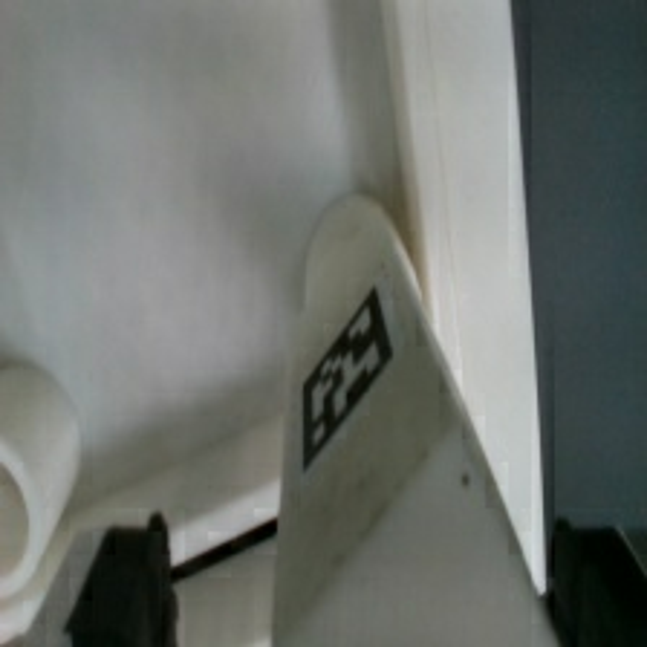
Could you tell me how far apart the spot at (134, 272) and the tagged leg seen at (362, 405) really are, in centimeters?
It's about 10.0cm.
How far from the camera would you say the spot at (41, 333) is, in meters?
Maybe 0.151m.
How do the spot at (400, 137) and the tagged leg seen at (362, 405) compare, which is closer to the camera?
The tagged leg seen at (362, 405) is in front.
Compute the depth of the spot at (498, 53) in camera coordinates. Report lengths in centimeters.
It's about 11.6cm away.
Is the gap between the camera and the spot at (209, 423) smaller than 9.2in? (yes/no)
Yes
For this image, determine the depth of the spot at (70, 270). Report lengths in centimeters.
Approximately 14.7cm.
